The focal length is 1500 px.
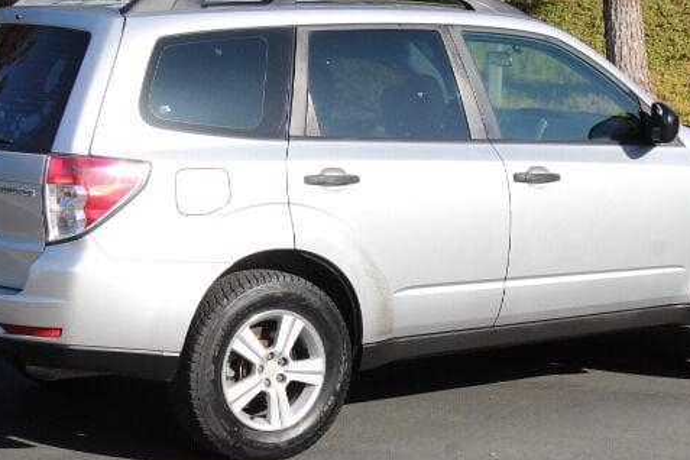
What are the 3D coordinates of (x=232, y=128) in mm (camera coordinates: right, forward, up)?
(-439, 5862, 397)

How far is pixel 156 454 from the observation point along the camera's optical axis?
605 centimetres

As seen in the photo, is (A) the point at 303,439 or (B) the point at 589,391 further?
(B) the point at 589,391

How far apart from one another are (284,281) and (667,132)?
6.46ft

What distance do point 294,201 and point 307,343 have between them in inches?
22.7

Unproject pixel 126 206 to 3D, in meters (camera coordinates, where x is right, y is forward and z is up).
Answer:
(-0.80, 5.50, 0.09)

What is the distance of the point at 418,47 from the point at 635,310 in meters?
1.58

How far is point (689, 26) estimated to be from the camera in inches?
745

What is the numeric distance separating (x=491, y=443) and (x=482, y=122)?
4.46ft

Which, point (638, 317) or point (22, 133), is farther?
point (638, 317)

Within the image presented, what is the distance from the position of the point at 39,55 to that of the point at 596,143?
8.09ft

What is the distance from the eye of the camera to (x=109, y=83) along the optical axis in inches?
221

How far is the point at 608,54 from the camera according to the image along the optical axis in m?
16.2

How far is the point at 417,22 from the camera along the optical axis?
21.1 ft

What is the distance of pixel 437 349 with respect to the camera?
6.33m

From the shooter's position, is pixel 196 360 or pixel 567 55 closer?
pixel 196 360

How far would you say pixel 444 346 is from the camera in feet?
20.8

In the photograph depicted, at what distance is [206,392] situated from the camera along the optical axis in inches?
224

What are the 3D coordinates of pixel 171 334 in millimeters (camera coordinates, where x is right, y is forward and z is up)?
(-640, 5567, -387)

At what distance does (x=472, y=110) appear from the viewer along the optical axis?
21.0 feet

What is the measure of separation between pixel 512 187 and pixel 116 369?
6.16 feet
